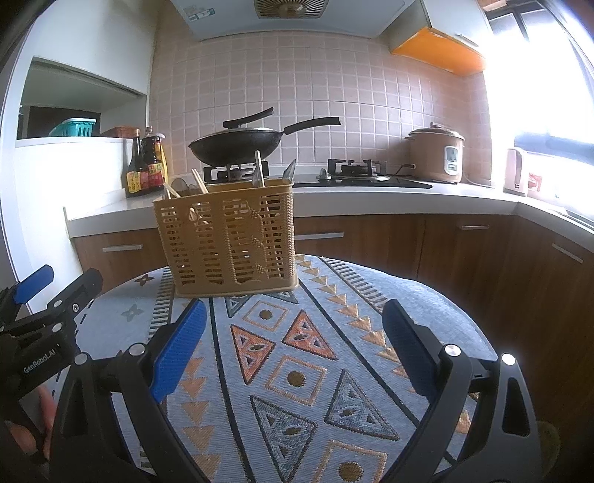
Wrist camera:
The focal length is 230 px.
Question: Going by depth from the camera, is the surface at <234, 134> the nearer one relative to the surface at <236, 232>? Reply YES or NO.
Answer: NO.

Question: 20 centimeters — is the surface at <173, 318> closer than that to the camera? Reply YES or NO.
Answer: NO.

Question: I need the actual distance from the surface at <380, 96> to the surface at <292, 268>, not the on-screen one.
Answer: 104.4 centimeters.

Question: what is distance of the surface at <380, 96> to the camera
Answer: 90.4 centimeters.

